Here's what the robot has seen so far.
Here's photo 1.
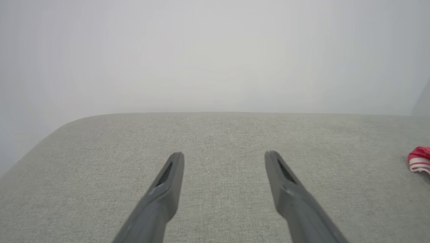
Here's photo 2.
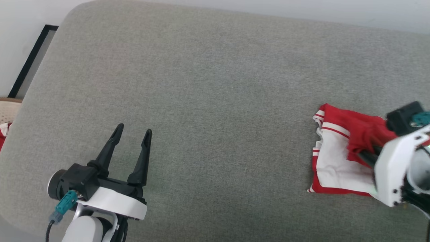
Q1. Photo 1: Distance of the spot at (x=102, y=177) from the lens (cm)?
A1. 28.0

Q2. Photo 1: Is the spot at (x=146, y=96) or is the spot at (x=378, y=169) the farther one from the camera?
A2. spot at (x=146, y=96)

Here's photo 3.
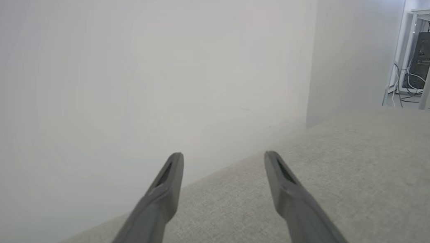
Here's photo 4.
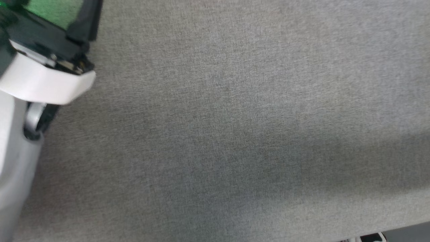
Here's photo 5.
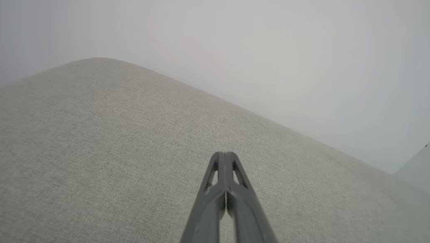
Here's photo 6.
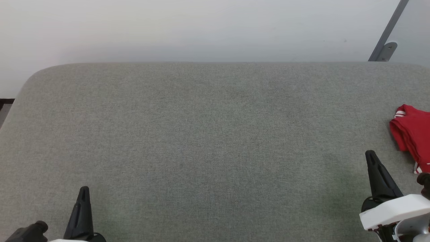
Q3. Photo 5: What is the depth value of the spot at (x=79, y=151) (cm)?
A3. 22.9

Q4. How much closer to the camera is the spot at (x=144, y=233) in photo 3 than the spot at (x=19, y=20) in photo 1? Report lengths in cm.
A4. 43.1

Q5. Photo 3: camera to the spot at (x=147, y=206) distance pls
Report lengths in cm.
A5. 7.2

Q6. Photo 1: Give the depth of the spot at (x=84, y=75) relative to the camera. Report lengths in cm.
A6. 57.1

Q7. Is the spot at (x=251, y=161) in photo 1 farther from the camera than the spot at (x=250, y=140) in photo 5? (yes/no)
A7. No.

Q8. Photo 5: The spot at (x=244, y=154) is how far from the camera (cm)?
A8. 31.5

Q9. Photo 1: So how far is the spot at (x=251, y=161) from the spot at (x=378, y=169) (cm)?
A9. 18.0

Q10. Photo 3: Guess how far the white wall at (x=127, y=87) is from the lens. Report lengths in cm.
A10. 29.9

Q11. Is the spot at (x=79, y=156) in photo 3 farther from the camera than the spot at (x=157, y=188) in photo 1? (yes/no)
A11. Yes.

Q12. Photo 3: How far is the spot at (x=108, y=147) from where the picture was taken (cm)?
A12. 30.5

